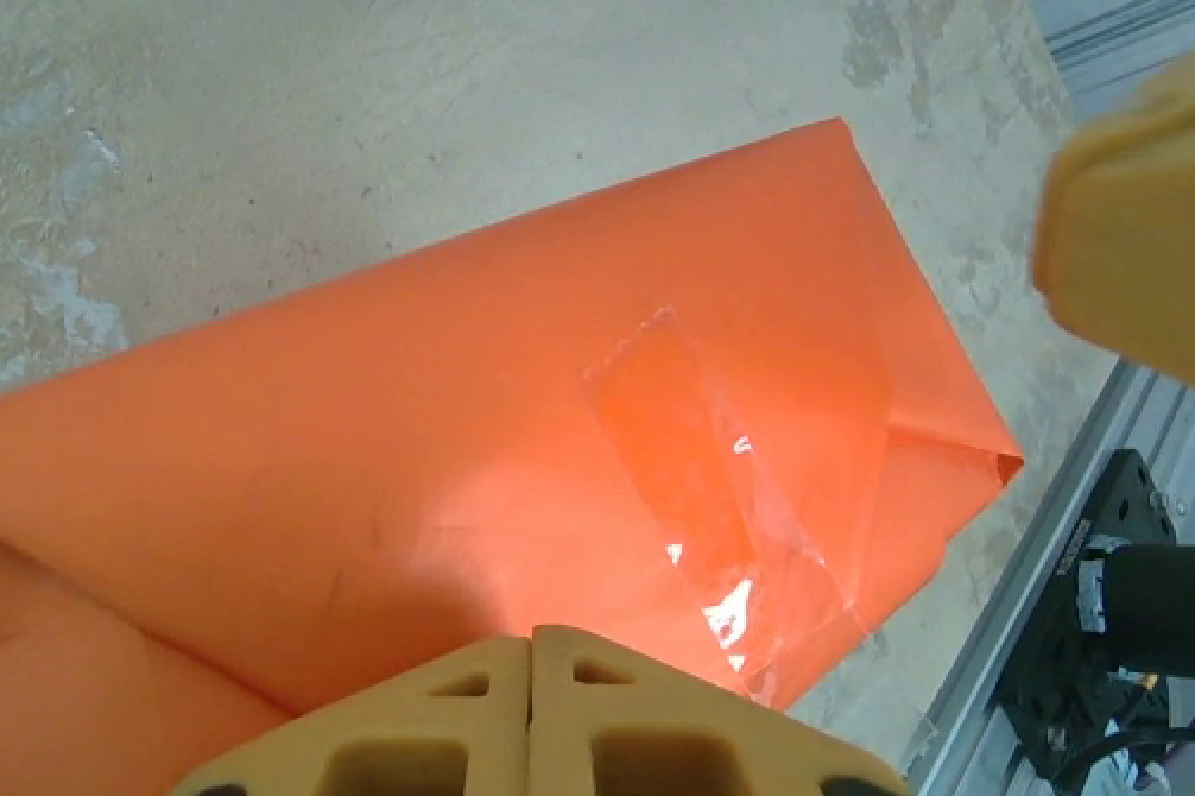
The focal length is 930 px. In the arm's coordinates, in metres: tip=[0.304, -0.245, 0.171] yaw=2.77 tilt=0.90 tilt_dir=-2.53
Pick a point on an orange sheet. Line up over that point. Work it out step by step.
Orange sheet: at (668, 412)
Spot straight below the gripper: (143, 613)
Offset right in the image ≈ 0.020 m
Offset up in the image ≈ 0.029 m
Image right, in the arm's axes = (cos(yaw), sin(yaw)) = (cos(2.77), sin(2.77)) = (-0.932, 0.363)
Image up, in the arm's axes = (-sin(yaw), cos(yaw)) = (-0.363, -0.932)
Move = offset right * image right + offset up * image up = 0.020 * (-0.932, 0.363) + 0.029 * (-0.363, -0.932) = (-0.029, -0.020) m
Goal = tip + move = (0.304, -0.245) + (-0.029, -0.020) = (0.275, -0.265) m
Distance to move = sqrt((-0.029)^2 + (-0.020)^2) = 0.035 m
Lined up to begin with (within 0.02 m)? 0.035 >= 0.02, so no
